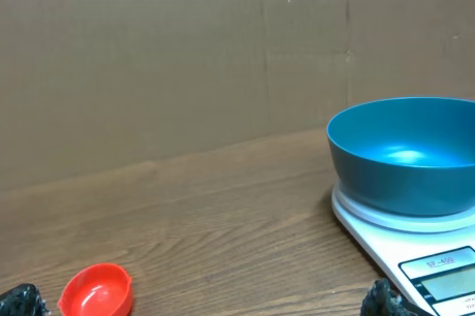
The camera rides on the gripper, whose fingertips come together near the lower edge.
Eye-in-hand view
Compute the x-y correction (end-effector frame, no approach) needed to point the gripper at the scoop @ 94,303. Reply in plain English.
Roughly 105mm to the left and 165mm down.

Which side of the fingers is the blue bowl @ 429,151 on, and how far over? Reply in plain English.
253mm to the right, approximately.

gripper pushed 200mm where it points... still short of the blue bowl @ 429,151? (yes/no)
Yes.

